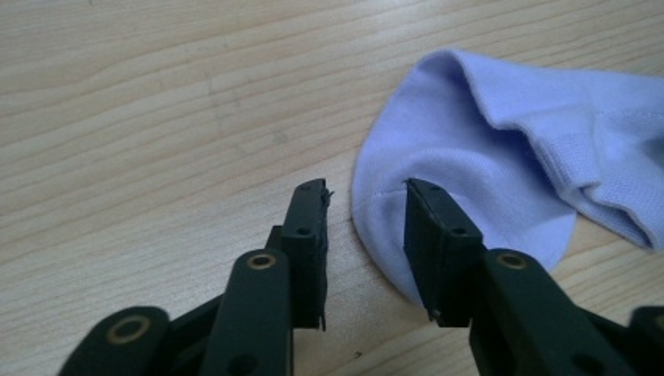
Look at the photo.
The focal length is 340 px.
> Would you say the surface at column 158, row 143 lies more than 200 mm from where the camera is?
no
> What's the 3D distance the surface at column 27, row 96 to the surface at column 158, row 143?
59 mm
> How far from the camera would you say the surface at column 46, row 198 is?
119 mm
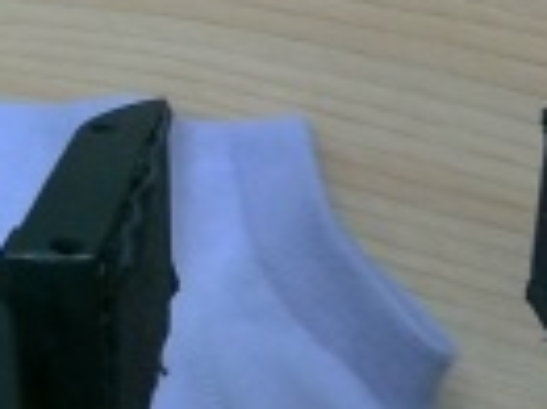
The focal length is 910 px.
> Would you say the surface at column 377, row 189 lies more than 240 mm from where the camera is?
no
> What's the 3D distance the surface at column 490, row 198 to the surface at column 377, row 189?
23 mm
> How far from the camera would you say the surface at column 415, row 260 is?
179 mm
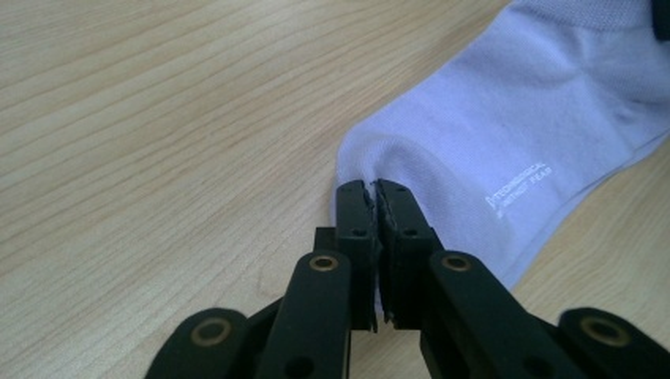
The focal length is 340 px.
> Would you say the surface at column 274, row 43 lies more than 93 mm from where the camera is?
yes
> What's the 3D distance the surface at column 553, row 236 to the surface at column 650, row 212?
56 mm
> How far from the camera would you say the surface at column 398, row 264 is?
77 mm
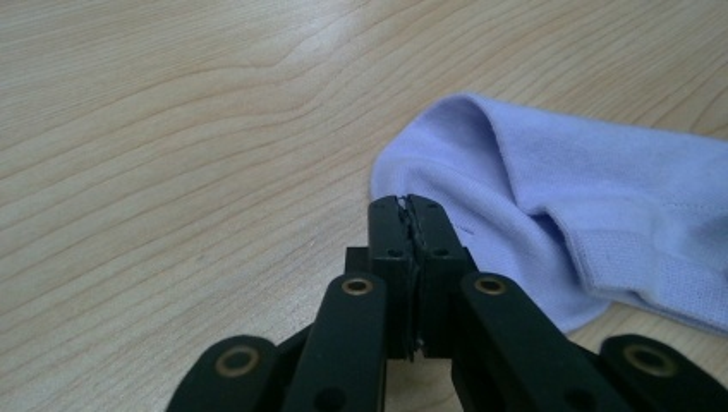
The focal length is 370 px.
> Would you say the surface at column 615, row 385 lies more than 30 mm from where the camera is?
yes
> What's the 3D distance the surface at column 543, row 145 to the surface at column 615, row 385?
66 mm
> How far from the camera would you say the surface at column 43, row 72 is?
137 mm
